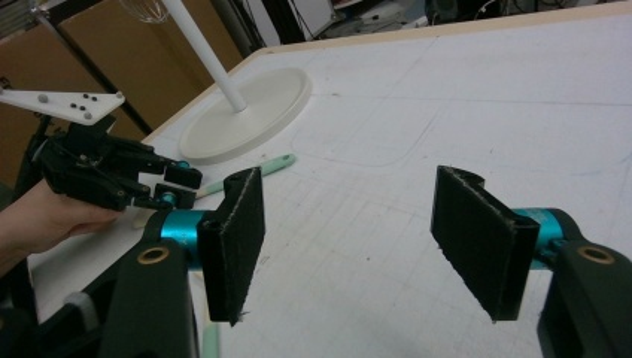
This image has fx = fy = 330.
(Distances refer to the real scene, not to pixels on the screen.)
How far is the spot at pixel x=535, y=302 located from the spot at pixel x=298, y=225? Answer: 0.161 meters.
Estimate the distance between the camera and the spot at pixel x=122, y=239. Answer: 0.360 meters.
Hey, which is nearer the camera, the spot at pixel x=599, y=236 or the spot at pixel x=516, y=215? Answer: The spot at pixel x=516, y=215.
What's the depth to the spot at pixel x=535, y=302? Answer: 0.155 meters.
